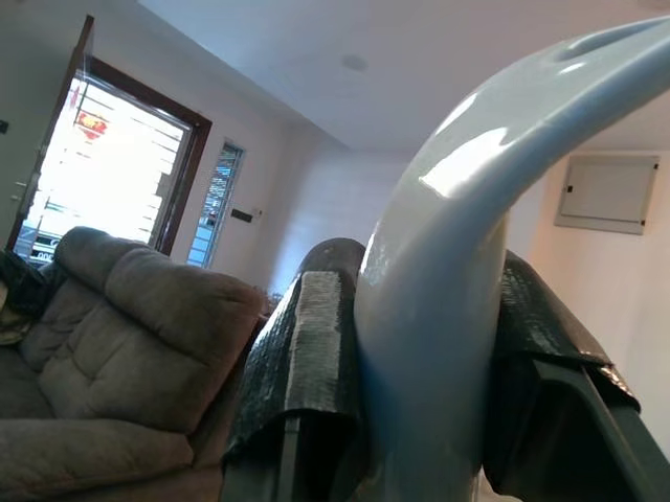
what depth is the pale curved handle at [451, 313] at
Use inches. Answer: 2.2 in
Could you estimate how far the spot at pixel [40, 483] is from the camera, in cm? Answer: 76.9 cm
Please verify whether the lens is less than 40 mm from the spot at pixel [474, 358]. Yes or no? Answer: no
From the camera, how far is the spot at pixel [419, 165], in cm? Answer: 6.7 cm
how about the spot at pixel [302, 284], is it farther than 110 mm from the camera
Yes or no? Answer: no
